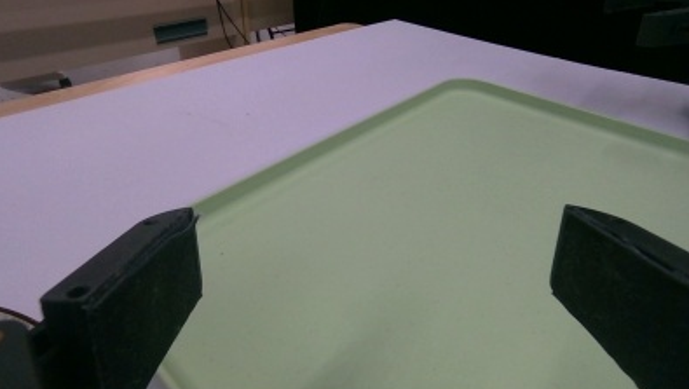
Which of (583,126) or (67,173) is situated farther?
(583,126)

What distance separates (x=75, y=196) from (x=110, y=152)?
0.054 metres

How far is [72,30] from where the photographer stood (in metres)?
1.127

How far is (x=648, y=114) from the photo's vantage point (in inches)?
15.03

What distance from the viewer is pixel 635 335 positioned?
0.071 metres

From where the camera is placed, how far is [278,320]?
17.2cm

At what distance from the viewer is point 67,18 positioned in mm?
1105

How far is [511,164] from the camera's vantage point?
11.55 inches

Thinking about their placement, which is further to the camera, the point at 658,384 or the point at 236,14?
the point at 236,14

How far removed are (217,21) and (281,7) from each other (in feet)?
0.963

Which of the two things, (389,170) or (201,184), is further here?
(389,170)

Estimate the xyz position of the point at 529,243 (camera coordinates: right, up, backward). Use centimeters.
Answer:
(10.7, -2.8, -22.0)

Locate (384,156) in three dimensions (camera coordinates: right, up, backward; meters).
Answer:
(0.031, 0.029, -0.294)

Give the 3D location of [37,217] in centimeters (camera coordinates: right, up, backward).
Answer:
(-18.4, -1.4, -22.0)

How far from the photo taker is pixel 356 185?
26.1 centimetres

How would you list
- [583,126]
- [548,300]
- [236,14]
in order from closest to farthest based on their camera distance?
[548,300], [583,126], [236,14]

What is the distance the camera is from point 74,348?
0.182 feet

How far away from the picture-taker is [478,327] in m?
0.174

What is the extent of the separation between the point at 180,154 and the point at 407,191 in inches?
6.72

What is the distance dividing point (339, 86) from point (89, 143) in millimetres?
240

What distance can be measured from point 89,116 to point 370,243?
0.281 meters

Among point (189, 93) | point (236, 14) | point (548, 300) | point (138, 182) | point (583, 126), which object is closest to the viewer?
point (548, 300)

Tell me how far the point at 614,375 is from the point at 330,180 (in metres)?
0.183
